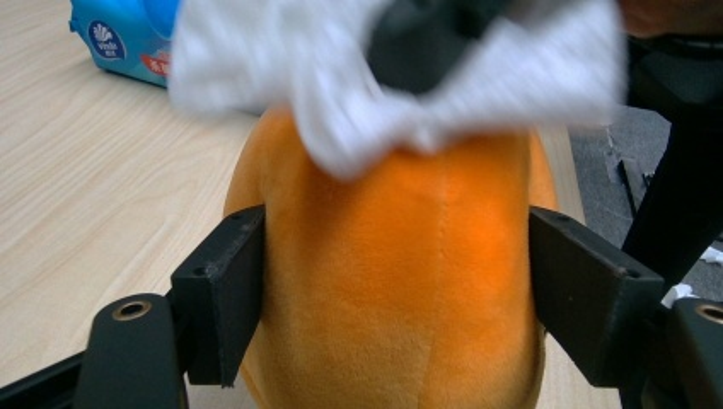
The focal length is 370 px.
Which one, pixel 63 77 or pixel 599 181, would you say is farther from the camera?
pixel 599 181

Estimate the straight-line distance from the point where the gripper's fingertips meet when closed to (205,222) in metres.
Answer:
0.129

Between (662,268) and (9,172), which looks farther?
(662,268)

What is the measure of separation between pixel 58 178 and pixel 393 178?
0.236m

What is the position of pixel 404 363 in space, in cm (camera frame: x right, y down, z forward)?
(0.8, 2.9, 6.7)

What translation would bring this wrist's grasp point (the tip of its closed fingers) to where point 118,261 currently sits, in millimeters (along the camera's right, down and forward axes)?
(-129, 21, 68)

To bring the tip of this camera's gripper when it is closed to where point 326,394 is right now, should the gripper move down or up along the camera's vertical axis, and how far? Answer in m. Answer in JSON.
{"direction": "down", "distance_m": 0.029}

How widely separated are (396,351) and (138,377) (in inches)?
1.60

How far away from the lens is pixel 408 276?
6.8 cm

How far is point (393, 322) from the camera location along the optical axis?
0.222 ft

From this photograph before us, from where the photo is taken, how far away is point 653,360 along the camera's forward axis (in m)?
0.064

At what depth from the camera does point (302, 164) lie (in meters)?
0.076

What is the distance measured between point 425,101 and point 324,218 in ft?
0.104

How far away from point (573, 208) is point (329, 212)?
0.207 metres

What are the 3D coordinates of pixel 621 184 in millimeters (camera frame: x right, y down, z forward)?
(867, -66, 1225)

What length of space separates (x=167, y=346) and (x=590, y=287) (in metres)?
0.075

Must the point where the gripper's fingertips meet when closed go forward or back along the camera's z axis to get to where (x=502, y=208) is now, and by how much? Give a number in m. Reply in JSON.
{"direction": "back", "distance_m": 0.039}

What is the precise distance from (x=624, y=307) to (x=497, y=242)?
24 mm

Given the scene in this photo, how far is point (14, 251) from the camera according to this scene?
0.182 m

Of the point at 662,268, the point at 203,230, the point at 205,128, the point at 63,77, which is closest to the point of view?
the point at 203,230

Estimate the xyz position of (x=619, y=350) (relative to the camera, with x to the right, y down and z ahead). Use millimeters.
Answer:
(48, 27, 68)

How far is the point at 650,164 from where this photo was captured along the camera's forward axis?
130.2 centimetres

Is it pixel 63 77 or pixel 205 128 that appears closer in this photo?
pixel 205 128

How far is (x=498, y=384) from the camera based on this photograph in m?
0.069

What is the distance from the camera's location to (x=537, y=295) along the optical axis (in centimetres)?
8.6

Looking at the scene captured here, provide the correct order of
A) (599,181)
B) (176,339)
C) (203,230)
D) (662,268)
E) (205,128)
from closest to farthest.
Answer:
1. (176,339)
2. (203,230)
3. (205,128)
4. (662,268)
5. (599,181)

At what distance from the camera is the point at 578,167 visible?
1.272m
